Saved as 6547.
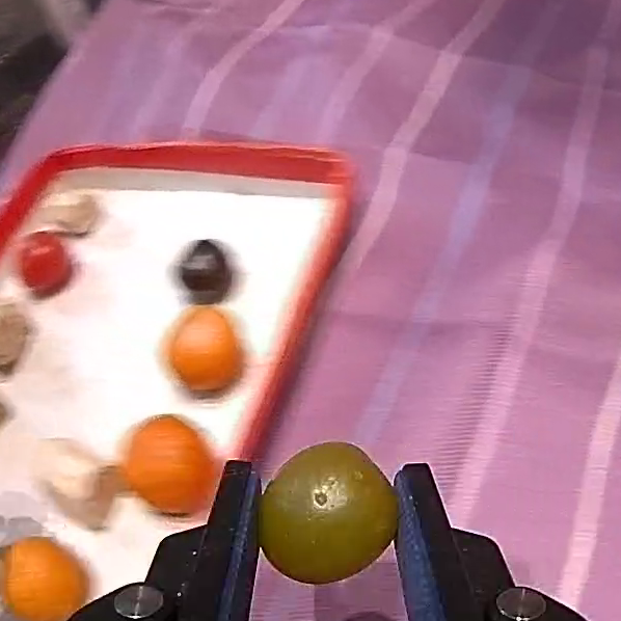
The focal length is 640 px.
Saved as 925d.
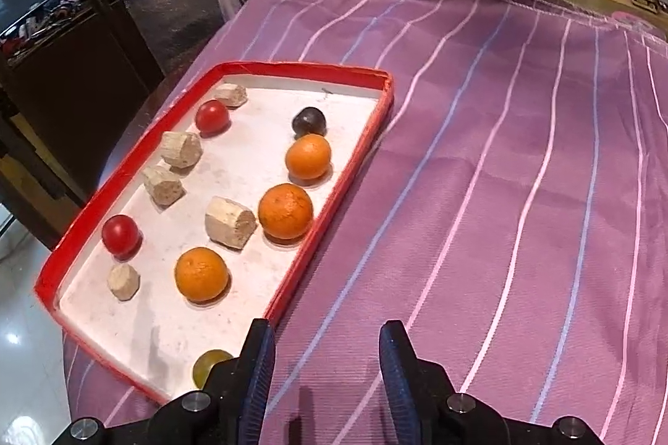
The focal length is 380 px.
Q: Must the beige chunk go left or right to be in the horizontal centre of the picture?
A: right
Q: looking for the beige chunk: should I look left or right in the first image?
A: left
